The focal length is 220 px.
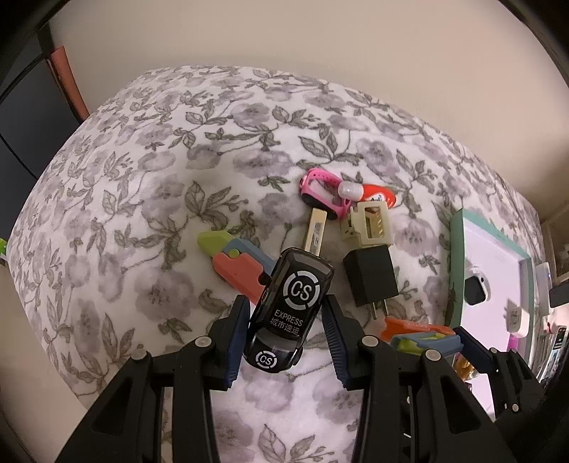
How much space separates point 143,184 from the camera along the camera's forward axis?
0.815ft

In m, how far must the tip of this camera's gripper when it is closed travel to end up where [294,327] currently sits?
0.031

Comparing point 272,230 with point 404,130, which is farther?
point 404,130

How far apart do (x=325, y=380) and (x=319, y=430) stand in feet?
0.182

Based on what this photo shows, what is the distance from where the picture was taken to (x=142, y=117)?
316mm

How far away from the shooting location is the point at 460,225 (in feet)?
0.703

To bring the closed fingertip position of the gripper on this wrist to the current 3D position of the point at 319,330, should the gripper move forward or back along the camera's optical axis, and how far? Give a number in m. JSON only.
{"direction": "forward", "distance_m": 0.062}

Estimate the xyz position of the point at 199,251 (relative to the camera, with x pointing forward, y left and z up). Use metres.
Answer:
(0.217, 0.088, -0.008)

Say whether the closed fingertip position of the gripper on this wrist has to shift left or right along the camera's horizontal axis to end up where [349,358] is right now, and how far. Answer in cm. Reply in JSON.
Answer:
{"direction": "right", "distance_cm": 2.5}

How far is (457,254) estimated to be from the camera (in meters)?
0.208

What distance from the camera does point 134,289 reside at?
19.6 cm

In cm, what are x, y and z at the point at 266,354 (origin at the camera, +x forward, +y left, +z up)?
(10.4, 0.9, -5.8)

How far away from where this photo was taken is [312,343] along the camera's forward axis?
18.8 cm

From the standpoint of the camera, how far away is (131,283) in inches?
7.82

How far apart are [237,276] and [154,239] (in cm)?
11.6

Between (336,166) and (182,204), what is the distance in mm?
200

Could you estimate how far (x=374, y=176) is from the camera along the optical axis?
265mm

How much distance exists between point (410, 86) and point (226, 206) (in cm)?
43.4

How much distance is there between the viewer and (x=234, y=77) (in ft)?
1.204

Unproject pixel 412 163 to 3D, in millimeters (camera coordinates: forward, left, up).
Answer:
(280, -200, 126)

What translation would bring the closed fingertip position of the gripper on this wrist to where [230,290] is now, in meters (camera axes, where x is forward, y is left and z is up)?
(0.073, 0.051, -0.009)

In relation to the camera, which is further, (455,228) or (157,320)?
(455,228)

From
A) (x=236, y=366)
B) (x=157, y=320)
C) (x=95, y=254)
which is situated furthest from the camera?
(x=95, y=254)

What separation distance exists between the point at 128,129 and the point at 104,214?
203 mm

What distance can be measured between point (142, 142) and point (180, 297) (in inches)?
10.88

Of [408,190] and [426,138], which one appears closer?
[408,190]

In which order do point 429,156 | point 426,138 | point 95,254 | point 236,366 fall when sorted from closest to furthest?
point 236,366 < point 95,254 < point 429,156 < point 426,138
